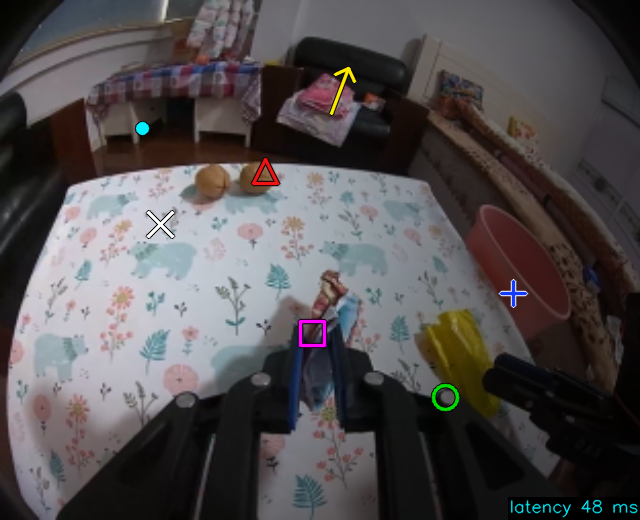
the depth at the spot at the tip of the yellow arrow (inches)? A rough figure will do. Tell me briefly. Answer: Around 49 inches.
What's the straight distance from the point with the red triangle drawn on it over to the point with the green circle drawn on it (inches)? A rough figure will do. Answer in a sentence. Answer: I'd say 9 inches.
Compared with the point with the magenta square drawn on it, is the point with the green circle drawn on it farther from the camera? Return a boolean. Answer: false
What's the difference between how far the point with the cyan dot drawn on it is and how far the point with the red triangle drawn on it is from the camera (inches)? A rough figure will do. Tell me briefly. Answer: Roughly 39 inches farther from the camera.
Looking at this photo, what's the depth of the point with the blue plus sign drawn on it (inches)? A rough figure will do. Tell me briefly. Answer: 9 inches from the camera.
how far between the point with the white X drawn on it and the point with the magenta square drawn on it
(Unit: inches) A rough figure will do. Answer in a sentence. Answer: My estimate is 7 inches.
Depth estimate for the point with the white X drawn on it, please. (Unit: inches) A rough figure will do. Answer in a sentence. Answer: I'd estimate 8 inches.
